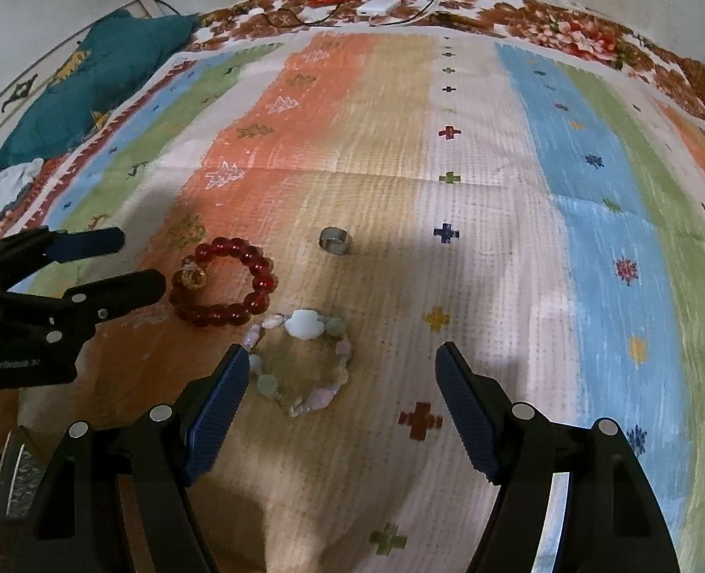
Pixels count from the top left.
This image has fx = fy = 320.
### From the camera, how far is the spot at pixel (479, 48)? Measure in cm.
37.1 centimetres

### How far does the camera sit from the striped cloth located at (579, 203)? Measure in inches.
7.6 inches

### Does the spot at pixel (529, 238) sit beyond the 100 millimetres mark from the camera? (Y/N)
Y

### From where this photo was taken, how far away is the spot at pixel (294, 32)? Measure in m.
0.488 metres

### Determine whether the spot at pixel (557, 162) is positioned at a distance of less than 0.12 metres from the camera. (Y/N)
N

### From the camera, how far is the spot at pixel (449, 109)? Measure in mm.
272 millimetres

